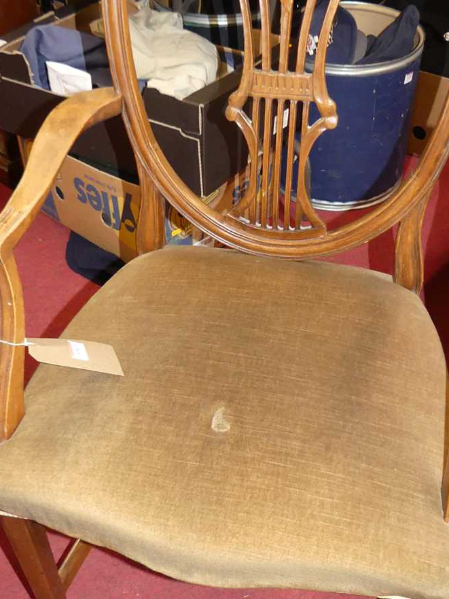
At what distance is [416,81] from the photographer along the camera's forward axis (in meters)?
1.92

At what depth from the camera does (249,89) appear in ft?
3.29

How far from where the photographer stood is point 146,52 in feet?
5.38

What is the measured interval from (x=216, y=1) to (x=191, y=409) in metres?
1.54

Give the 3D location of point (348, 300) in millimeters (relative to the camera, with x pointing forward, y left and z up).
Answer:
(1021, -167, -2)

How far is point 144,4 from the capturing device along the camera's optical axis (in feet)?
6.50

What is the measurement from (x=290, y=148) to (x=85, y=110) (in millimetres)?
281

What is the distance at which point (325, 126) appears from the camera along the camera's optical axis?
0.99 meters

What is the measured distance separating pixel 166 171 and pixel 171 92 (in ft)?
1.81

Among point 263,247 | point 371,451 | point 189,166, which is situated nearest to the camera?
point 371,451

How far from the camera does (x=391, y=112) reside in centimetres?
185

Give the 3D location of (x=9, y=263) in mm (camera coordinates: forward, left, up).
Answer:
(861, 247, 41)

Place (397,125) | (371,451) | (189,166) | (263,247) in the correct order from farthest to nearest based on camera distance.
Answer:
1. (397,125)
2. (189,166)
3. (263,247)
4. (371,451)

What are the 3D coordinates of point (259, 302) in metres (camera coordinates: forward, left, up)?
(1.02, -0.05, 0.00)

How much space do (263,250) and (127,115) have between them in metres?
0.27

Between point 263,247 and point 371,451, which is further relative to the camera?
point 263,247

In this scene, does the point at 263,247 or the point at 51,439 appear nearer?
the point at 51,439

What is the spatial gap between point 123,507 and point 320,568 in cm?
22

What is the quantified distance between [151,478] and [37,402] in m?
0.20

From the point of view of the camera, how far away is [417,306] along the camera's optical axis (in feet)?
3.42

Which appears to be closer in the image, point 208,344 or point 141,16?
point 208,344

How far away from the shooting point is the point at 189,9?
2.06 metres

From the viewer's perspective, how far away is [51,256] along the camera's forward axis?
6.38 ft
